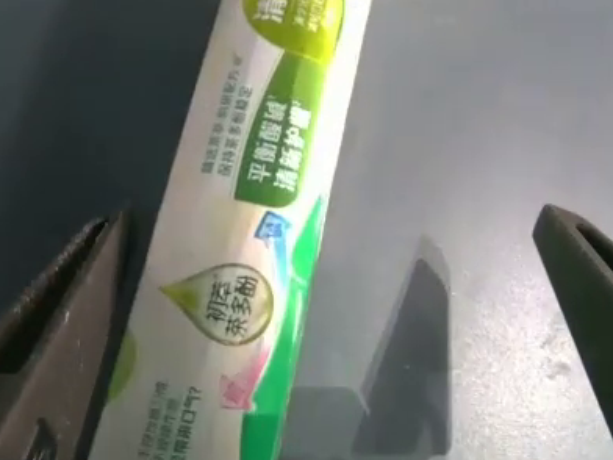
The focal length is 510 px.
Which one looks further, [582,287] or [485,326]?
[485,326]

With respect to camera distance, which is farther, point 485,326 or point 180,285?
point 485,326

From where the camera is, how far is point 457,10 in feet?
0.65

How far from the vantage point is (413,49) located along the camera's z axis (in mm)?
191

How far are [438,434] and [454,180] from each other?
0.270 feet

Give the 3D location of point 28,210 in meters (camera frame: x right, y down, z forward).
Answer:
(-0.089, -0.006, 0.162)

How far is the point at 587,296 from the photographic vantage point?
0.349 ft

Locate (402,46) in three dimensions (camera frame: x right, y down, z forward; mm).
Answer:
(35, -67, 191)

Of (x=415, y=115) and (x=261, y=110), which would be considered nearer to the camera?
(x=261, y=110)

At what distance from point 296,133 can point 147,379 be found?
6.1cm

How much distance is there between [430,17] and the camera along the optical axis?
0.20 m

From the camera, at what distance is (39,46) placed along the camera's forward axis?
0.18 m

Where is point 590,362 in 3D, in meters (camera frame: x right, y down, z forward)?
(0.058, 0.027, 0.105)

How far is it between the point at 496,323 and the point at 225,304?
98 mm

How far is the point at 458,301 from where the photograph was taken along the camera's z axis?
0.17 m

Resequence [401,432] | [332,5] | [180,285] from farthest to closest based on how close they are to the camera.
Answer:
[401,432] > [332,5] > [180,285]

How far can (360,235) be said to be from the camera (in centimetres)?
16.9

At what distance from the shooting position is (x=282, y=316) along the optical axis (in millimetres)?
106

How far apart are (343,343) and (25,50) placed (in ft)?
0.48

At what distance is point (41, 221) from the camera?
0.16m

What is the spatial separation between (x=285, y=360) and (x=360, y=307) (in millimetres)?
60

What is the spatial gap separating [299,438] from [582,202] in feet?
0.40

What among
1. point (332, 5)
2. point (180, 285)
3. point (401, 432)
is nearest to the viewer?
point (180, 285)
